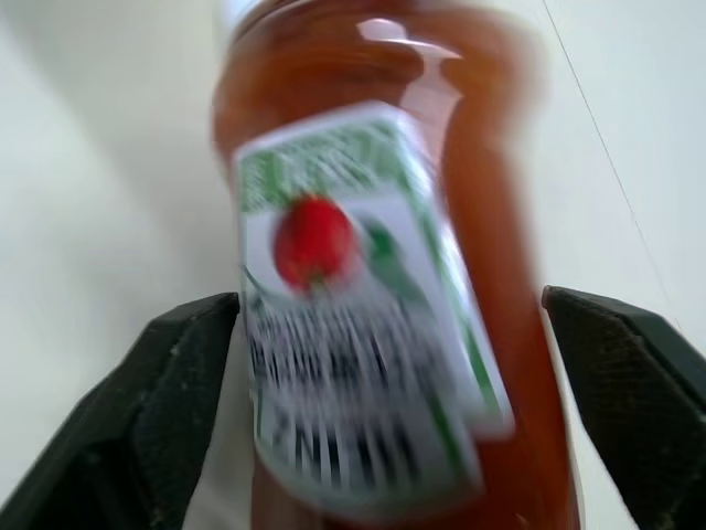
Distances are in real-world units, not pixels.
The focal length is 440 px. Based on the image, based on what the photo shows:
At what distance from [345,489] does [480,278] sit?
0.140ft

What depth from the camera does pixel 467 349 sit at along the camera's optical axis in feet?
0.245

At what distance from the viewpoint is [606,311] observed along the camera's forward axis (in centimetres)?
7.5

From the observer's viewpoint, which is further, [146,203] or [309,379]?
[146,203]

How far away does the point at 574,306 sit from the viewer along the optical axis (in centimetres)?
8.2

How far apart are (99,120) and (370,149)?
0.264 feet

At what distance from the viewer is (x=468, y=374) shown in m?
0.074

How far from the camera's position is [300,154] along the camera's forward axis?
72 mm

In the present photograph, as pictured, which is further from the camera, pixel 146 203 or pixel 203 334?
pixel 146 203

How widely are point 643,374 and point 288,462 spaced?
6.1cm

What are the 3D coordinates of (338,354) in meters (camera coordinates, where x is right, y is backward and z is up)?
(-0.001, -0.076, -0.016)

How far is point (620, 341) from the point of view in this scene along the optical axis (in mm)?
71

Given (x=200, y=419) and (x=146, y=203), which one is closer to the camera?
(x=200, y=419)

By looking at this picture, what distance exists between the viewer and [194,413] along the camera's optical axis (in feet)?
0.240

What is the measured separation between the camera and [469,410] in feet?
0.233

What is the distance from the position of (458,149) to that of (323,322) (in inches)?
1.53

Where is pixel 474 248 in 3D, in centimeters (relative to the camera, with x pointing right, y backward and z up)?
(2.2, -7.4, 0.3)

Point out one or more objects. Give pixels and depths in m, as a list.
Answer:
- ketchup bottle [376, 299]: 0.075 m
